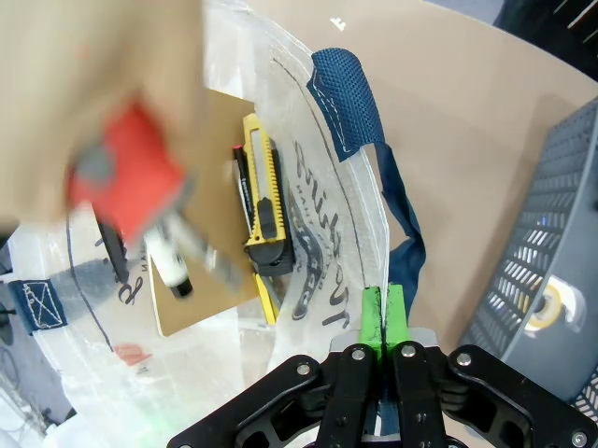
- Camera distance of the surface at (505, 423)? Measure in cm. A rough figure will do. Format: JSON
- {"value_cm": 7}
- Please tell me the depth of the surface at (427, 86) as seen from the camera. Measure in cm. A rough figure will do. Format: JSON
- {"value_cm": 33}
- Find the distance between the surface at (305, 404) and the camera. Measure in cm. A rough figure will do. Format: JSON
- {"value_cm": 10}
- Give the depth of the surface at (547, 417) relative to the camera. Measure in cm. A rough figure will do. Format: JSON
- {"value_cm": 6}
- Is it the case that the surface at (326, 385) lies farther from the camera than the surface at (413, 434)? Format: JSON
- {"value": true}
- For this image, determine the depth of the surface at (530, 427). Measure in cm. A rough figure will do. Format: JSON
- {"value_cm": 6}
